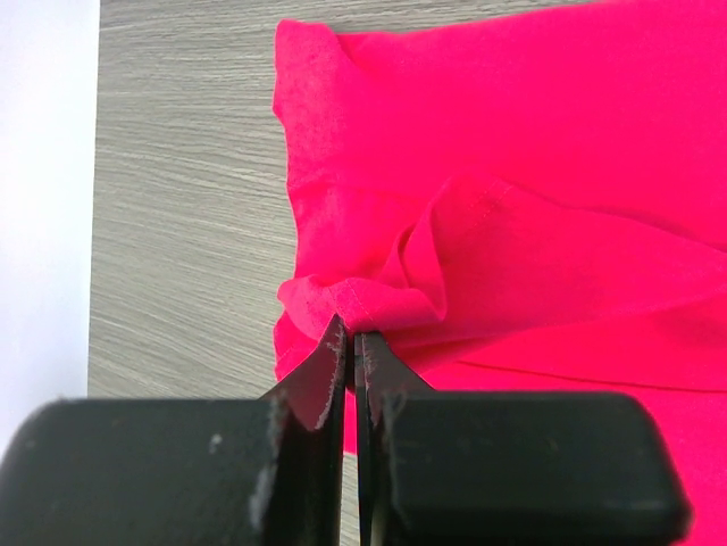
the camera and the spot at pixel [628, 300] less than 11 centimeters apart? Nope.
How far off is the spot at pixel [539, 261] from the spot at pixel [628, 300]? About 3.8 centimeters, straight-line.
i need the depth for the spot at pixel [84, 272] Depth: 37.2 centimeters.
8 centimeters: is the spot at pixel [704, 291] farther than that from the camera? Yep.
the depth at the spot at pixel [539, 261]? That's 18.9 centimeters.
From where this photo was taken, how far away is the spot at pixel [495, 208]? The depth is 19.7 centimeters.
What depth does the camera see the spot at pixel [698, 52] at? About 16.3 centimeters.
